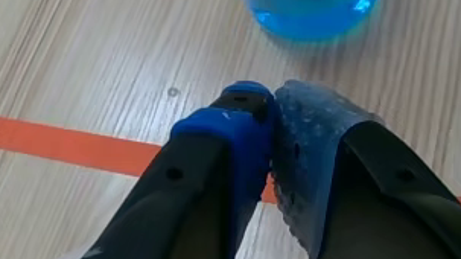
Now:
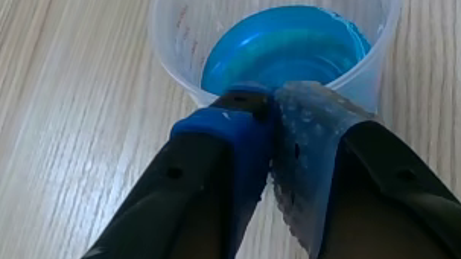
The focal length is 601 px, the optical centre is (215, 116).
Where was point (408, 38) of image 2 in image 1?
out of view
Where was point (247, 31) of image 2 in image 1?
out of view
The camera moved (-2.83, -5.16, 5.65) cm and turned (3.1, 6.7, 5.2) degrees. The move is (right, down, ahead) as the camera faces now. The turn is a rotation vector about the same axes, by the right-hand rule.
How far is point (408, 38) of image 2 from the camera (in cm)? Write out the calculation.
In image 1: out of view, so can't triangulate
Depth ≈ 30.0 cm
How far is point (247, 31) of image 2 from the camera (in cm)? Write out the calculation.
In image 1: out of view, so can't triangulate
Depth ≈ 28.5 cm
